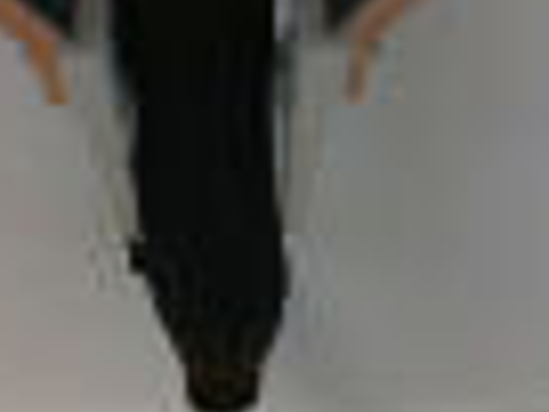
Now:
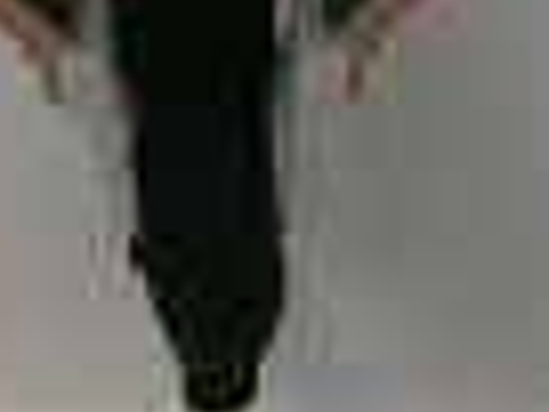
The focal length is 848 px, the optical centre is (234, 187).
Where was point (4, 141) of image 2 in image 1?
out of view
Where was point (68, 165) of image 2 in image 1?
out of view
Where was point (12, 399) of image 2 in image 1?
out of view
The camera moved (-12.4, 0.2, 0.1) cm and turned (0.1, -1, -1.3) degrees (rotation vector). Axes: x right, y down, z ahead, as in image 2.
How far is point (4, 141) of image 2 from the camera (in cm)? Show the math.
In image 1: out of view, so can't triangulate
Depth by eye ≈ 44.7 cm
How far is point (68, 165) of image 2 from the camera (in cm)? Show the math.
In image 1: out of view, so can't triangulate
Depth by eye ≈ 45.3 cm
